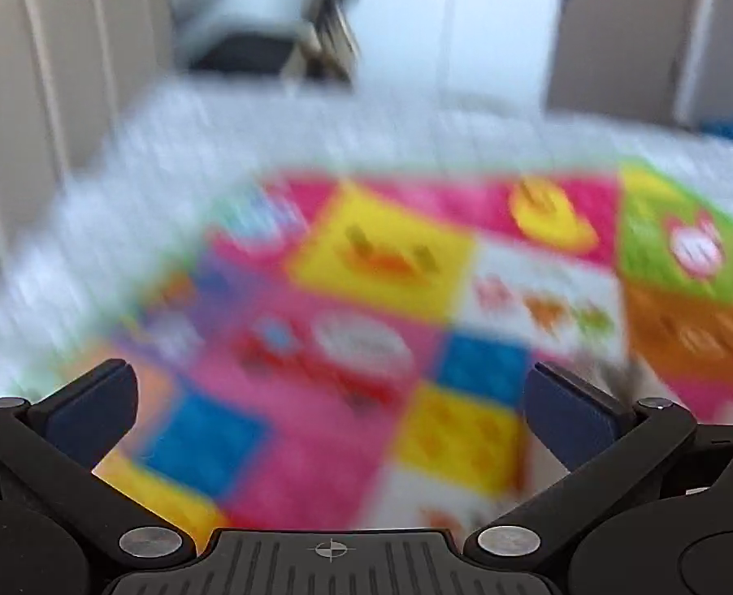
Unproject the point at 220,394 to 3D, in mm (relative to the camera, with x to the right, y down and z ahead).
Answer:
(-124, 85, 515)

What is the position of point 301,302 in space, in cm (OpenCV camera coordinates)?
(-6.6, 0.5, 62.8)

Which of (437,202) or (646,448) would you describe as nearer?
(646,448)

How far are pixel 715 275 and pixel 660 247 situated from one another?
0.09 m

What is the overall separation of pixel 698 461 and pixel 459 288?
1.939ft

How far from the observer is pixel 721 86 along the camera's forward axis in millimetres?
2249

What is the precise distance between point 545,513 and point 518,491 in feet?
1.40

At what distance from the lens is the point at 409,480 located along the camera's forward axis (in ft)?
1.53

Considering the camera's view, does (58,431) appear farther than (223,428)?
No

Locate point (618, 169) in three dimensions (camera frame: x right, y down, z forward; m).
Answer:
(0.390, -0.188, 0.870)

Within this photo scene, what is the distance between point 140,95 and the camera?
100.1cm

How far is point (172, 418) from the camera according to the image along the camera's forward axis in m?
0.48

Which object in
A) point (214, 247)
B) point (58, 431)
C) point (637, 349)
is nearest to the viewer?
point (58, 431)

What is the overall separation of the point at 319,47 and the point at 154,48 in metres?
0.57

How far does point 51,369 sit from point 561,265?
1.905 feet

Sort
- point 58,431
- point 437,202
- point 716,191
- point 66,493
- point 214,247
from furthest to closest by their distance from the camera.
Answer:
point 716,191
point 437,202
point 214,247
point 58,431
point 66,493

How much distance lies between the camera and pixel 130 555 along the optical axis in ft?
0.20

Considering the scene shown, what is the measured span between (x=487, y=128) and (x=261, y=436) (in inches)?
29.00

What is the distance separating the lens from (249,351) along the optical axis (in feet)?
1.84

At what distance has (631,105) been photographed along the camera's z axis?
2.61 metres

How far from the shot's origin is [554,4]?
1.91 meters

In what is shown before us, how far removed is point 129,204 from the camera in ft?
2.42

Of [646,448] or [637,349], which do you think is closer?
[646,448]
